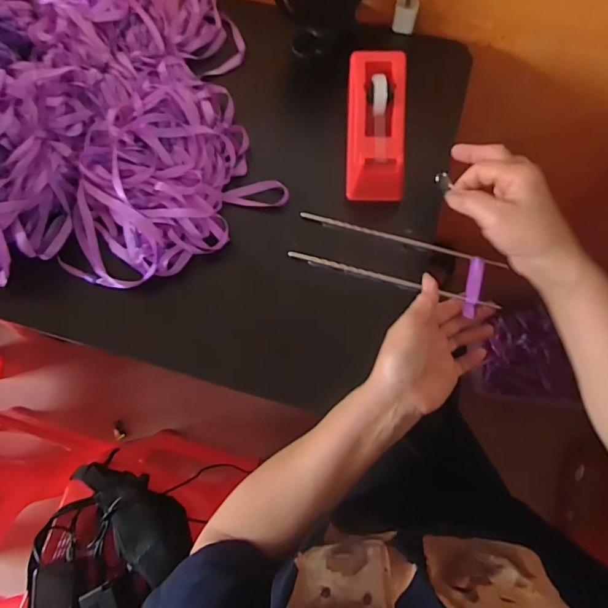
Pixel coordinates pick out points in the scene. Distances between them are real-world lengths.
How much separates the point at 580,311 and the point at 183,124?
0.43 m

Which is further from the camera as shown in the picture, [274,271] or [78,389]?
[78,389]

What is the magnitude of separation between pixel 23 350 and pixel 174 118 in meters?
1.14

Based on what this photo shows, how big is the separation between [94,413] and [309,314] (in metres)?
1.15

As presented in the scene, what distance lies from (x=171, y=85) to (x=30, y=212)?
0.21 m

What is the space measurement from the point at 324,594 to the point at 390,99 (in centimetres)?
44.6

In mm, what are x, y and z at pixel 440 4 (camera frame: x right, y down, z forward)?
(171, -376, 561)

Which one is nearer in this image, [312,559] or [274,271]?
[312,559]

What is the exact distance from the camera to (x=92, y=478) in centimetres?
67.3

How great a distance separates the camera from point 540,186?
0.36 m

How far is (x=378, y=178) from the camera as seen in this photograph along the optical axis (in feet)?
1.50

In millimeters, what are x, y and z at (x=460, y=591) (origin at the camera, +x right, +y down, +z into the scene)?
(108, 198, 308)

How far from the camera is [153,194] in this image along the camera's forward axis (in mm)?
463

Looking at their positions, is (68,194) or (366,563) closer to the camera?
(366,563)

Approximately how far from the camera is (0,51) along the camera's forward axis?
48.9 cm

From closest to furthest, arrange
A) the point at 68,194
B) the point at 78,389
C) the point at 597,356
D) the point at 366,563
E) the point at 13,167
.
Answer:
the point at 366,563 < the point at 597,356 < the point at 13,167 < the point at 68,194 < the point at 78,389

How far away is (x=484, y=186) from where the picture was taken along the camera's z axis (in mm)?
404

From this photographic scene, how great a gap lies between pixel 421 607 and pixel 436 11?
64.2 cm

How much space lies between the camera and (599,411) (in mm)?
386

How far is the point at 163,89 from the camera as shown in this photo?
49.1 cm

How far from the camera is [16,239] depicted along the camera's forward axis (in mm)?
448

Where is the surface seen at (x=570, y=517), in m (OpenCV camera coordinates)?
(0.598, 0.480, 1.004)

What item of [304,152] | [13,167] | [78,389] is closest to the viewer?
[13,167]
